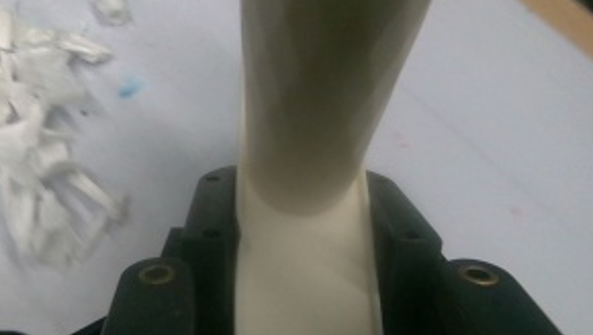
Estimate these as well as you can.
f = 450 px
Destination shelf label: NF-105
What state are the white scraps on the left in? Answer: They are crumpled and lie in a loose pile.
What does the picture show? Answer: A smooth cream-coloured object sits between two black gripper jaws above a pale surface, with crumpled white scraps to the left.
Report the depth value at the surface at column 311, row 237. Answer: 8.9 cm
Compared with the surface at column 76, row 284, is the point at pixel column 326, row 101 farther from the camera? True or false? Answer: False
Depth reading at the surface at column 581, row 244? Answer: 25.5 cm
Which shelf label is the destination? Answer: NF-105
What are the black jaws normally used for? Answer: gripping and holding things
